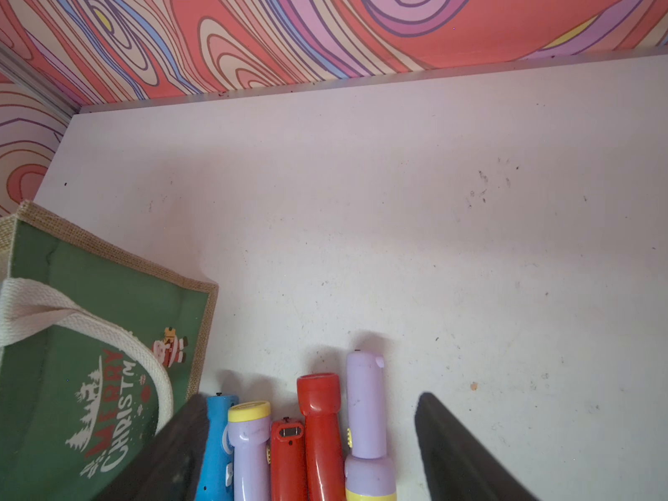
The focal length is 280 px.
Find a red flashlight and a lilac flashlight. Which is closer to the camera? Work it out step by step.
Red flashlight: at (317, 388), depth: about 28.2 cm
Lilac flashlight: at (370, 465), depth: about 25.1 cm
Depths: 25.1 < 28.2
Closer: lilac flashlight
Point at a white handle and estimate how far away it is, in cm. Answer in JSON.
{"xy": [33, 307], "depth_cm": 18.4}
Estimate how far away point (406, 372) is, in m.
0.303
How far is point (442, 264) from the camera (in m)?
0.332
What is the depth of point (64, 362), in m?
0.196
